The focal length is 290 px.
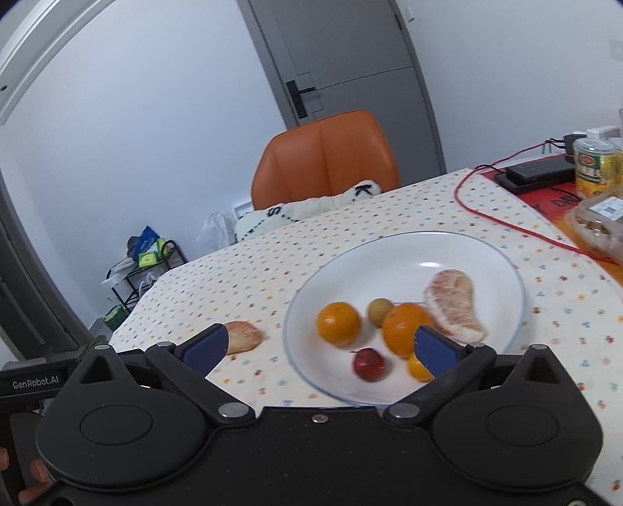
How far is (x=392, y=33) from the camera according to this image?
4.256 feet

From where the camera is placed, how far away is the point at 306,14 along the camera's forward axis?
1.232m

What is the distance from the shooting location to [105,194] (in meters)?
1.645

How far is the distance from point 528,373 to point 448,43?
1.487 meters

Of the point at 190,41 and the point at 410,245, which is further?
the point at 190,41

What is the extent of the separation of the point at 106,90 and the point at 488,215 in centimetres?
218.6

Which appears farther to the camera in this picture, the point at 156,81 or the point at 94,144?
the point at 94,144

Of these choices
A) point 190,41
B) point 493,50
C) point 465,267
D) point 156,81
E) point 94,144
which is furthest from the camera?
point 94,144

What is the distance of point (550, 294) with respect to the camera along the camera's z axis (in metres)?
0.206

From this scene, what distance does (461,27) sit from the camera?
2.687 ft

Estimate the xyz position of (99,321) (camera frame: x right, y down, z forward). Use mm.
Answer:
(-2112, 610, 2152)

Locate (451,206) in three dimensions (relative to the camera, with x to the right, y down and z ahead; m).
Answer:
(0.200, -0.078, 0.409)

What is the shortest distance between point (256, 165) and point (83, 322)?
2382 millimetres

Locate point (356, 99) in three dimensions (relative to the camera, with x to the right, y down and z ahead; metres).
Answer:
(0.214, -0.919, 1.502)

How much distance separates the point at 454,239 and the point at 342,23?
1.656m

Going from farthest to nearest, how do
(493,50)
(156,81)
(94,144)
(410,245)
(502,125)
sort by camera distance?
(94,144) → (156,81) → (502,125) → (493,50) → (410,245)

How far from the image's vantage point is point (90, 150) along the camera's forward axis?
1.476 meters

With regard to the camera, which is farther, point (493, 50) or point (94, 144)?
point (94, 144)

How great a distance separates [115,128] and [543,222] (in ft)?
7.122

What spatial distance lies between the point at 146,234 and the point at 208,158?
2.285ft

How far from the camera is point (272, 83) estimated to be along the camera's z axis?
56.41 inches

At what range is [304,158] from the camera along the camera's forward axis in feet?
2.811

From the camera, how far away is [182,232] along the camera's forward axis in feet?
6.028
